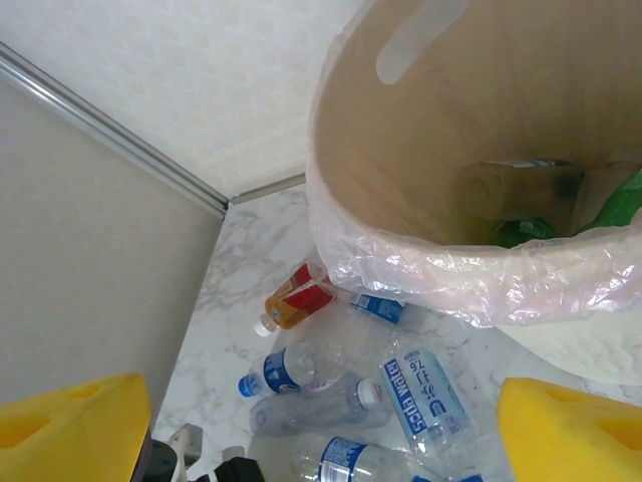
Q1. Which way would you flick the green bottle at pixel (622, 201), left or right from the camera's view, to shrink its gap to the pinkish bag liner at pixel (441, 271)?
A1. left

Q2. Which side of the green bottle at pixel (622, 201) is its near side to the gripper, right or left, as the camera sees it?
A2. left

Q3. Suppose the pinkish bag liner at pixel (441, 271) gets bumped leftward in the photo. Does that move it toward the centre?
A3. yes

